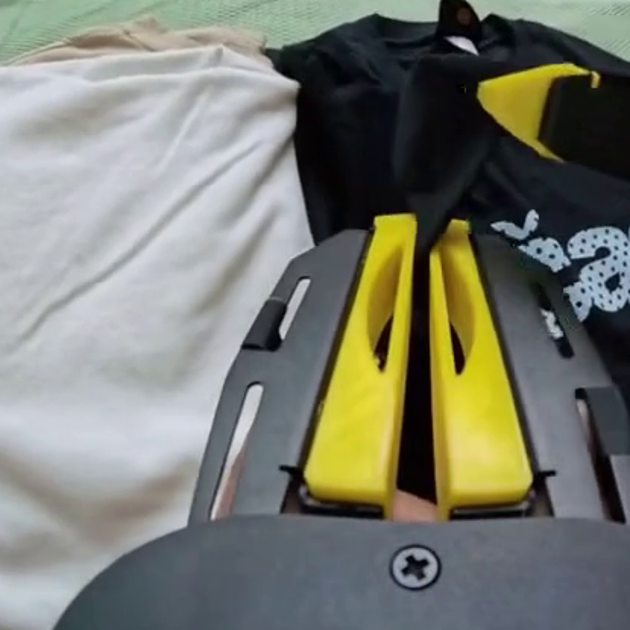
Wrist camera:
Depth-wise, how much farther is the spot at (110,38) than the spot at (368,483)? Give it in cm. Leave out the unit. 17.3
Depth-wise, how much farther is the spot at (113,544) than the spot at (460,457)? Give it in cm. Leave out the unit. 9.1
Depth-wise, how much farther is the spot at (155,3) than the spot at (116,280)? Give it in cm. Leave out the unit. 19.7
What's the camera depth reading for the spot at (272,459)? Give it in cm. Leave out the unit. 7.3
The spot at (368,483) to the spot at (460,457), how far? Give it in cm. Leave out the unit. 1.6
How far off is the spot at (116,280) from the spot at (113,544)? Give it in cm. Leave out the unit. 11.3
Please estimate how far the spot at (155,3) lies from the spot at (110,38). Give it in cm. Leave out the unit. 21.7
